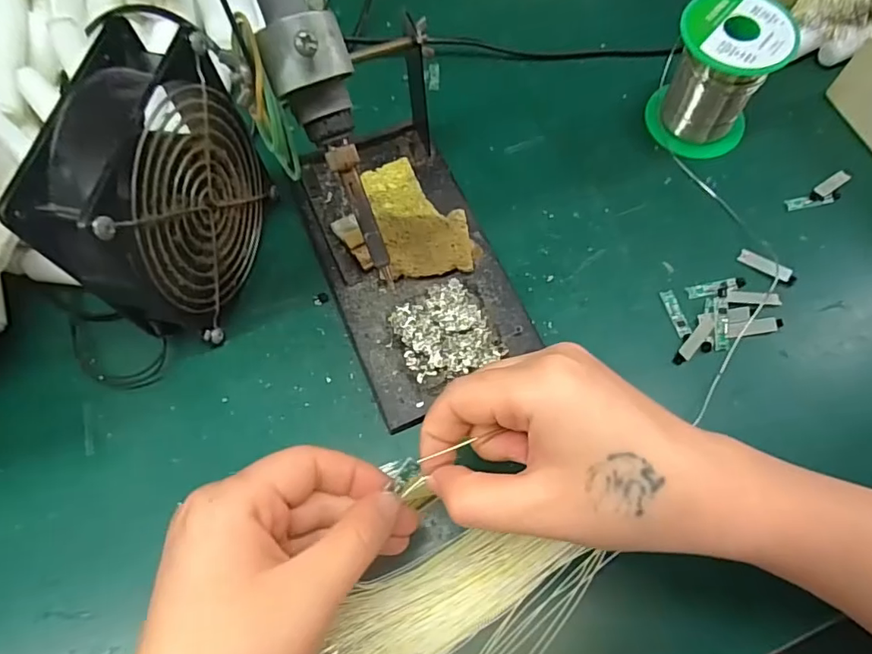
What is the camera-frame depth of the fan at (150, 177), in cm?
27.7
